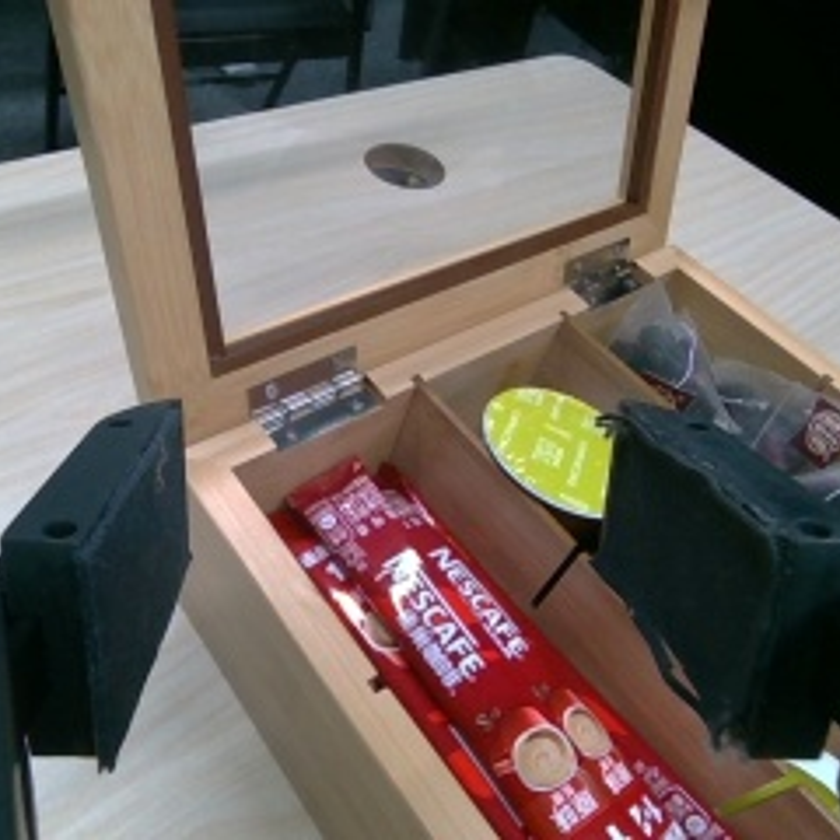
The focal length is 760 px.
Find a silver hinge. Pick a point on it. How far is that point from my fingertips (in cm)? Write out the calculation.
Where the fingertips would meet: pixel (400, 470), depth ≈ 11.4 cm
Silver hinge: pixel (302, 404), depth ≈ 22.3 cm
Ahead = object depth − fingertip depth = 22.3 − 11.4 = 10.9 cm
Right of the fingertips ≈ -1.9 cm
Down from the fingertips ≈ -1.2 cm
Distance = √(ahead² + right² + down²) = √(10.9² + (-1.9)² + (-1.2)²) = 11.1 cm
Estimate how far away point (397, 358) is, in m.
0.241
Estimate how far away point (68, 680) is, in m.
0.072
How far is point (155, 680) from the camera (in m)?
0.238
